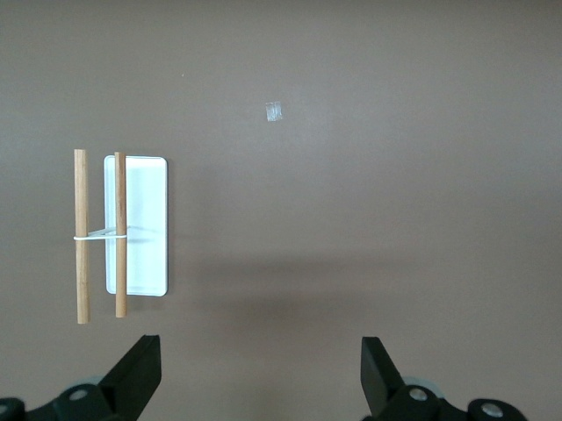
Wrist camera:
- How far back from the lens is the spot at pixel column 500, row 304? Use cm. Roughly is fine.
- It's about 58 centimetres away.
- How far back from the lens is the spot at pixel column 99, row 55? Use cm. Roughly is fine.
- It's about 56 centimetres away.
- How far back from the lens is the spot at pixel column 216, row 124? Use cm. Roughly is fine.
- It's about 57 centimetres away.
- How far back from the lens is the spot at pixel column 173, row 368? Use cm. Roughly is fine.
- It's about 61 centimetres away.
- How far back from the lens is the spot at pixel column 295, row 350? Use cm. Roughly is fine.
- It's about 60 centimetres away.
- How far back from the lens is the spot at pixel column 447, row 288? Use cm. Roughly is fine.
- It's about 58 centimetres away.
